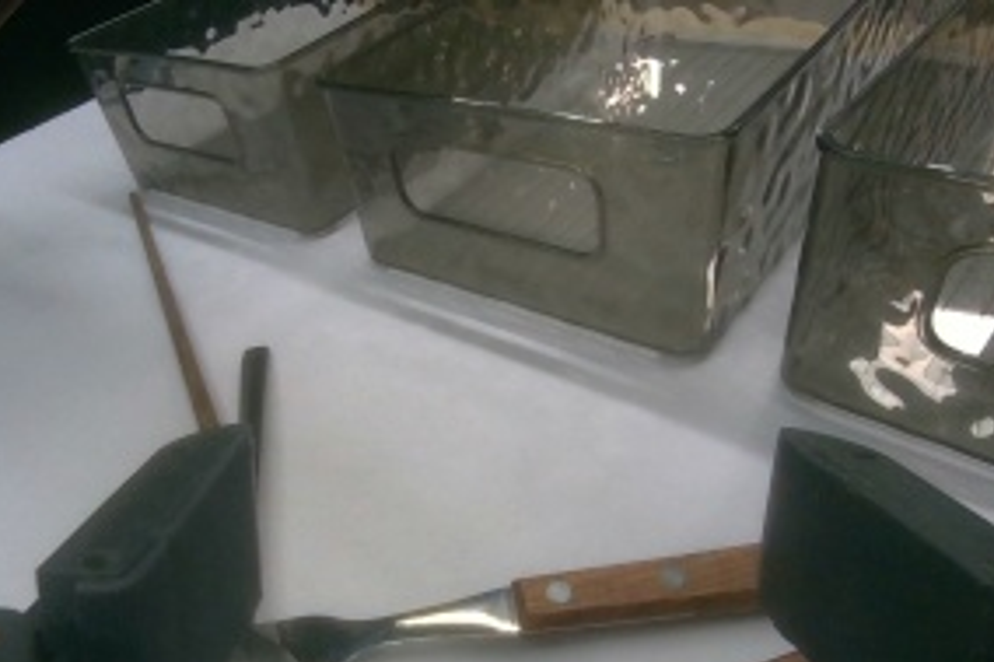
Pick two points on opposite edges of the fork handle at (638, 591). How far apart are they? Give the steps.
True size ≈ 1.4 cm
Endpoints: (634, 561), (643, 620)
Size in the image = √((643 − 634)² + (620 − 561)²) = 60 px
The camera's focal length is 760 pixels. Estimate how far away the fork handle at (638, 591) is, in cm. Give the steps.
Distance = focal length × true size ÷ size in the image = 760 × 1.4 ÷ 60 = 17.7 cm
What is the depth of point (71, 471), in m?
0.26
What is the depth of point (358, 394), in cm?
26.3
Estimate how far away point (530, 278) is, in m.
0.27
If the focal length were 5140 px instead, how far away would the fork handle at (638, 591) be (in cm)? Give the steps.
Distance = focal length × true size ÷ size in the image = 5140 × 1.4 ÷ 60 = 119.9 cm
